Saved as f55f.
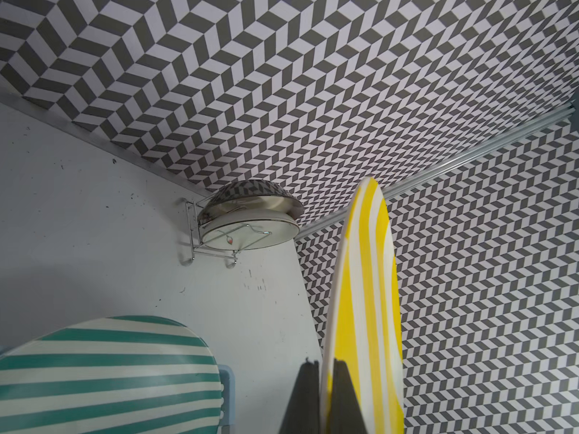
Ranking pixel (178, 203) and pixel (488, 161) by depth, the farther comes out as pixel (488, 161).
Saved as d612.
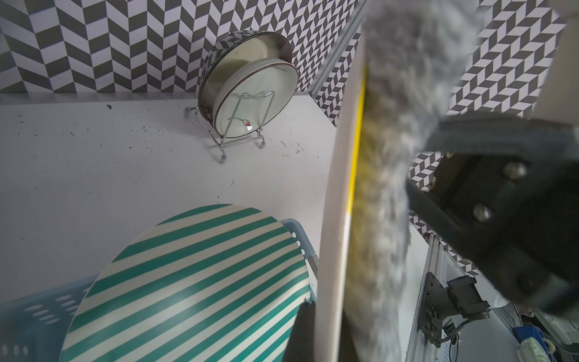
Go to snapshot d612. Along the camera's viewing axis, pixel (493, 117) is 0.090 m out.
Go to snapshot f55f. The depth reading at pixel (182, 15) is 0.312 m.
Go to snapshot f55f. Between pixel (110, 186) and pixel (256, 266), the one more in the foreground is pixel (110, 186).
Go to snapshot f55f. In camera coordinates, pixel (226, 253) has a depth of 0.610 m.
